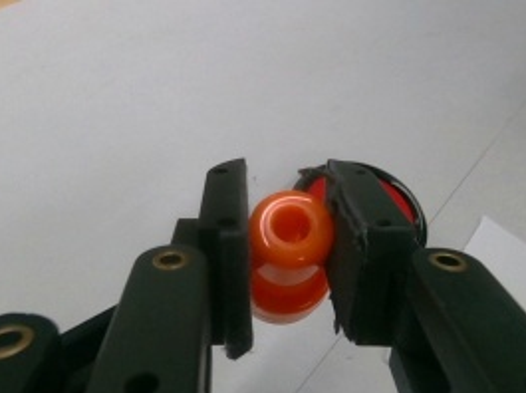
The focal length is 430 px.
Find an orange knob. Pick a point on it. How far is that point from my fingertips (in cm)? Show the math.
Where the fingertips would meet: pixel (275, 219), depth ≈ 10.8 cm
Orange knob: pixel (292, 233), depth ≈ 10.7 cm
Forward = object depth − fingertip depth = 10.7 − 10.8 = -0.1 cm
Right of the fingertips ≈ 0.4 cm
Down from the fingertips ≈ 0.3 cm
Total distance = √(forward² + right² + down²) = √((-0.1)² + 0.4² + 0.3²) = 0.5 cm
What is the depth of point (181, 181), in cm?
22.1
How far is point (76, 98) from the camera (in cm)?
24.4
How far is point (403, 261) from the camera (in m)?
0.085
